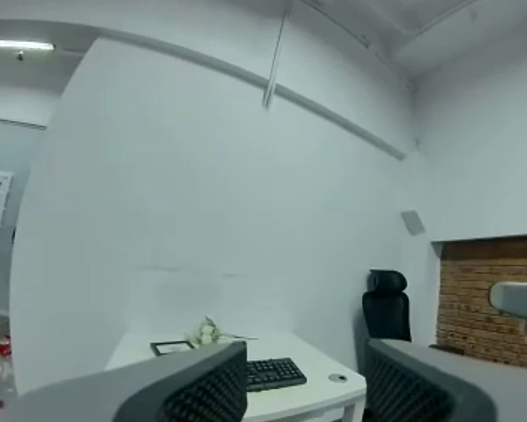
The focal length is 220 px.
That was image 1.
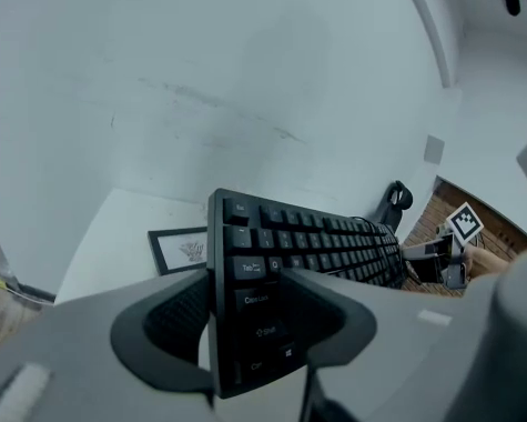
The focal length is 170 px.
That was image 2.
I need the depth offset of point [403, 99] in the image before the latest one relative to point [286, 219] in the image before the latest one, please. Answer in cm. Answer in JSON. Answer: {"result_cm": 60}
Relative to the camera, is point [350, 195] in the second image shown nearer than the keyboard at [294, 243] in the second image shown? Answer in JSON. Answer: {"result": false}
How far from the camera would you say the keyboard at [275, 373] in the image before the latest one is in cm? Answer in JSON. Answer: {"result_cm": 59}
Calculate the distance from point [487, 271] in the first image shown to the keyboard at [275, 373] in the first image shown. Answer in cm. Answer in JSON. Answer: {"result_cm": 159}
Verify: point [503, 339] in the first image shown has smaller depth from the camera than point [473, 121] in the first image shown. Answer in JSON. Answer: {"result": true}
